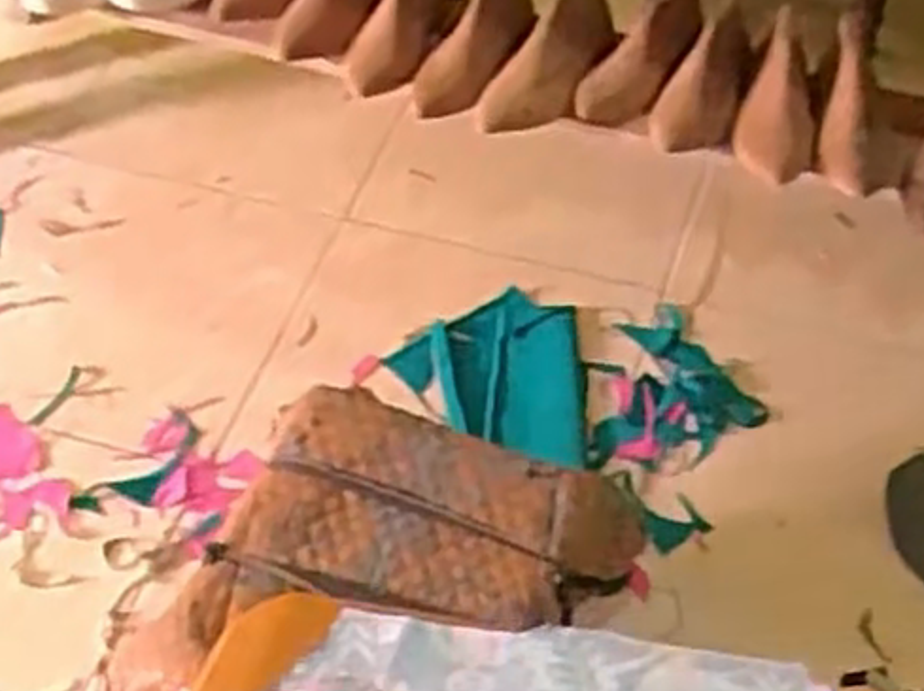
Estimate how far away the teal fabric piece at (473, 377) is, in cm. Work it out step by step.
Edges: (381, 363), (584, 363)
True span ≈ 23.0 cm
Span in the image = 584 − 381 = 203 px
Focal length ≈ 1310 px
Depth = focal length × true span ÷ span in the image = 1310 × 23.0 ÷ 203 = 148.4 cm
